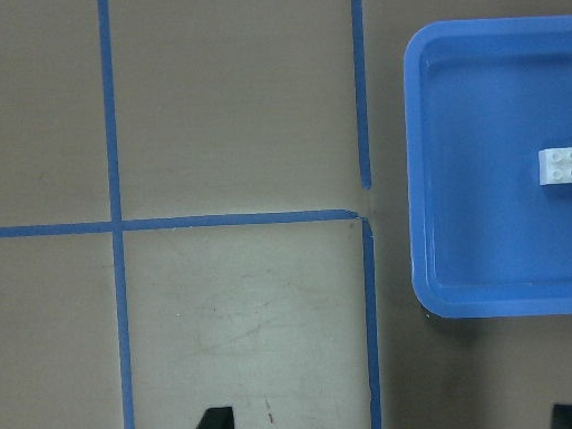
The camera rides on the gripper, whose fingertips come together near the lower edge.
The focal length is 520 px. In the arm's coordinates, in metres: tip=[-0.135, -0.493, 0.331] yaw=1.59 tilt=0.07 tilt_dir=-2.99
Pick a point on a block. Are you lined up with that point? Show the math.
Block: at (561, 165)
Where the gripper would land: (372, 273)
Error right in the picture ≈ 0.172 m
Error up in the picture ≈ 0.101 m
Picture right, in the arm's axes = (cos(yaw), sin(yaw)) = (cos(1.59), sin(1.59)) = (-0.019, 1.000)
Picture up, in the arm's axes = (-sin(yaw), cos(yaw)) = (-1.000, -0.019)
Move = error right × picture right + error up × picture up = 0.172 × (-0.019, 1.000) + 0.101 × (-1.000, -0.019) = (-0.104, 0.170) m
Goal = tip + move = (-0.135, -0.493) + (-0.104, 0.170) = (-0.239, -0.323) m
Length of the move = √((-0.104)² + 0.170²) = 0.199 m
Lined up (within 0.02 m)? 0.199 ≥ 0.02, so no
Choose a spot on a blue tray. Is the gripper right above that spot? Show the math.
Blue tray: at (500, 90)
Where the gripper would land: (372, 273)
Error right in the picture ≈ 0.121 m
Error up in the picture ≈ 0.174 m
Picture right, in the arm's axes = (cos(yaw), sin(yaw)) = (cos(1.59), sin(1.59)) = (-0.019, 1.000)
Picture up, in the arm's axes = (-sin(yaw), cos(yaw)) = (-1.000, -0.019)
Move = error right × picture right + error up × picture up = 0.121 × (-0.019, 1.000) + 0.174 × (-1.000, -0.019) = (-0.176, 0.118) m
Goal = tip + move = (-0.135, -0.493) + (-0.176, 0.118) = (-0.311, -0.375) m
Length of the move = √((-0.176)² + 0.118²) = 0.212 m
Lined up (within 0.02 m)? 0.212 ≥ 0.02, so no
